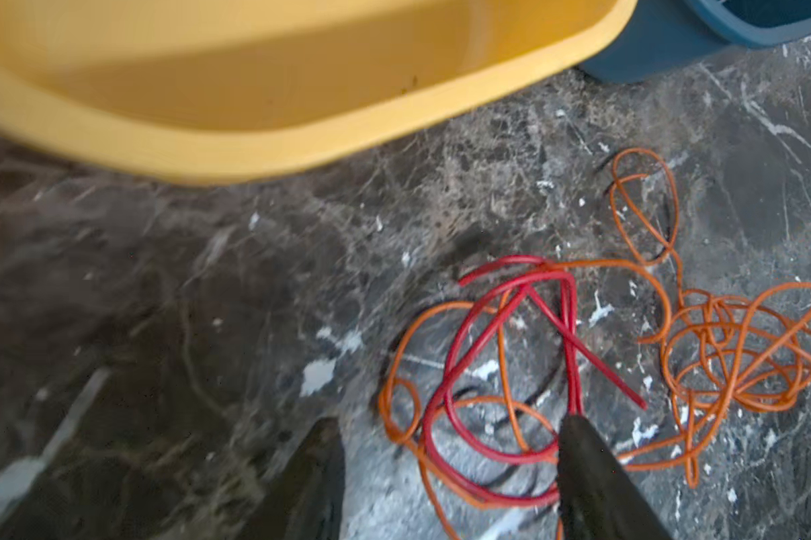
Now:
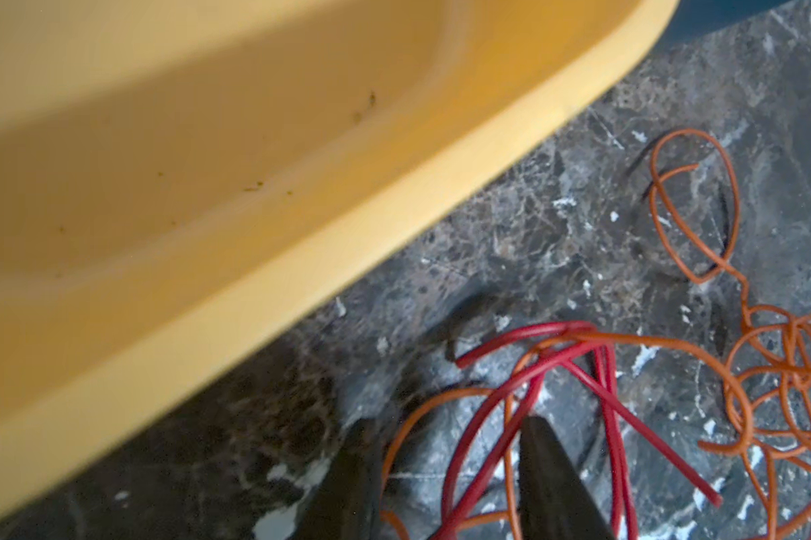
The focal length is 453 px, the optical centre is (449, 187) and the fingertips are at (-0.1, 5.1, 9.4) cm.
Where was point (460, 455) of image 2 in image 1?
[457, 347]
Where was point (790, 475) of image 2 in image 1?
[712, 438]
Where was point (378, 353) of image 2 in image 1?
[402, 263]
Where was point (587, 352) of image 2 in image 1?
[555, 282]
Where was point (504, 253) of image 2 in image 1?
[498, 211]
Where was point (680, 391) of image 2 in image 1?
[625, 347]
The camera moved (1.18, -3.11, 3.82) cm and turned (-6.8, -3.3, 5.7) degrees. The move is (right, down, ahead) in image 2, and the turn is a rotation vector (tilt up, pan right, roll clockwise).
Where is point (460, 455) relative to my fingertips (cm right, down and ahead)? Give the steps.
Same point in image 1: (457, 347)
Lens distortion: small
Corrected for the turn = (457, 347) rotated by (6.8, 3.3, -5.7) degrees = (495, 286)
Parallax in y = 286 - 455 = -169 px
Pixels from centre = 286 - 187 = 99 px
Depth = (focal length · move down - pixels from centre · move ahead) / parallax = (453 · (-3.11) - 99 · 3.82) / (-169) = (-1408.83 - 378.18) / (-169) = -1787.01 / (-169) = 10.6 cm
Right of the camera ≈ 0.2 cm
Down from the camera ≈ 5.9 cm
Offset = (right, down, depth) - fingertips = (0.2, 5.9, 10.6) - (-0.1, 5.1, 9.4) = (0.3, 0.8, 1.2) cm
If I closed now, would that point be between the fingertips? maybe
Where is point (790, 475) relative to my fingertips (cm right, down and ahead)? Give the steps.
Same point in image 1: (712, 438)
Lens distortion: small
Corrected for the turn = (712, 438) rotated by (6.8, 3.3, -5.7) degrees = (754, 352)
Parallax in y = 352 - 475 = -123 px
Pixels from centre = 352 - 187 = 165 px
Depth = (focal length · move down - pixels from centre · move ahead) / parallax = (453 · (-3.11) - 165 · 3.82) / (-123) = (-1408.83 - 630.3) / (-123) = -2039.13 / (-123) = 16.6 cm
Right of the camera ≈ 12.6 cm
Down from the camera ≈ 9.9 cm
Offset = (right, down, depth) - fingertips = (12.6, 9.9, 16.6) - (-0.1, 5.1, 9.4) = (12.7, 4.8, 7.2) cm
If I closed now, would that point be between the fingertips? no
